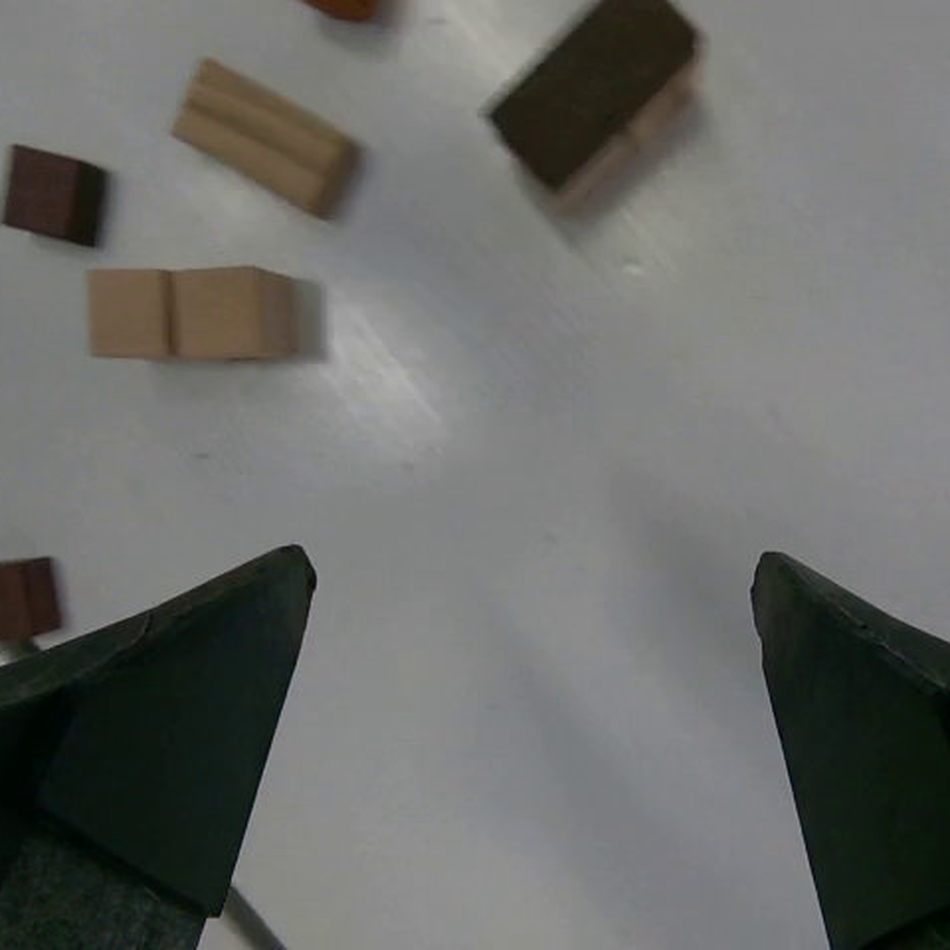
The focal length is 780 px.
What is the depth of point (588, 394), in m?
0.274
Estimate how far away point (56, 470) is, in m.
0.306
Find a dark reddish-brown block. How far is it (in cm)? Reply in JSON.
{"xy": [54, 198], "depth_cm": 28.1}
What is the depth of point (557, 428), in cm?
27.7
